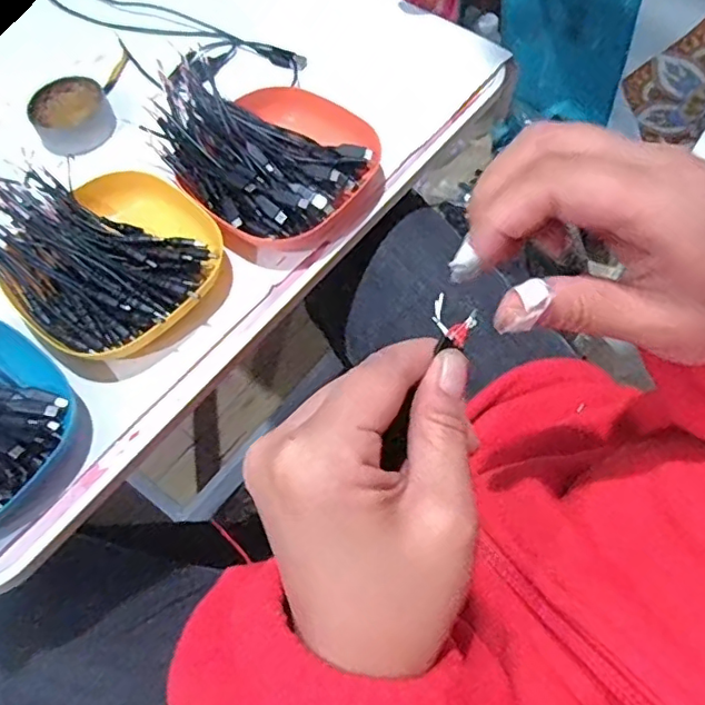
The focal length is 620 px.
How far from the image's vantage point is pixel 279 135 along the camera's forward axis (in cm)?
48.0

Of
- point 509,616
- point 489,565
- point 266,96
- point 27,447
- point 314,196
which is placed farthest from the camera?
point 266,96

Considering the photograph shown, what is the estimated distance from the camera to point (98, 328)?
0.415 m

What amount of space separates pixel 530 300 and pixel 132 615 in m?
0.408

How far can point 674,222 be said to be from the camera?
19.4cm

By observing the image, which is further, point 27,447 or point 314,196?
point 314,196

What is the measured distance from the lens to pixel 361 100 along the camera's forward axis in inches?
24.93

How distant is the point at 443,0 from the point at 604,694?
37.65 inches

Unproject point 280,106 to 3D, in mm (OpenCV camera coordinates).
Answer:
(-58, -198, 499)

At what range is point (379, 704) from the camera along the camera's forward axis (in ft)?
0.592

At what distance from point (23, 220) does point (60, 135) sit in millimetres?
115

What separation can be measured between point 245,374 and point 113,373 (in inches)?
21.64

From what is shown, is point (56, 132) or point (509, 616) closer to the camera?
point (509, 616)

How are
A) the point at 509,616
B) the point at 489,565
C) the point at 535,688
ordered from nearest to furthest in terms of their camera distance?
the point at 535,688 → the point at 509,616 → the point at 489,565

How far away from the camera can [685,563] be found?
0.236m

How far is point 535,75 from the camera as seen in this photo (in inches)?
33.33

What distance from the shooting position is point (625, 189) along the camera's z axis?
0.195 meters

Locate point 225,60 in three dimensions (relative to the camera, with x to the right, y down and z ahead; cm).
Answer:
(-11.4, -26.2, 55.8)

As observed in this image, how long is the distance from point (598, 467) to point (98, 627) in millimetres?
367

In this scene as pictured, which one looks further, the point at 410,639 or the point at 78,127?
the point at 78,127

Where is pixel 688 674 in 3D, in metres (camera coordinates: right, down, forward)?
(0.107, 0.102, 0.198)

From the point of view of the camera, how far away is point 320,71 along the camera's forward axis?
2.094 ft

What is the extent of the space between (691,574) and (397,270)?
320mm
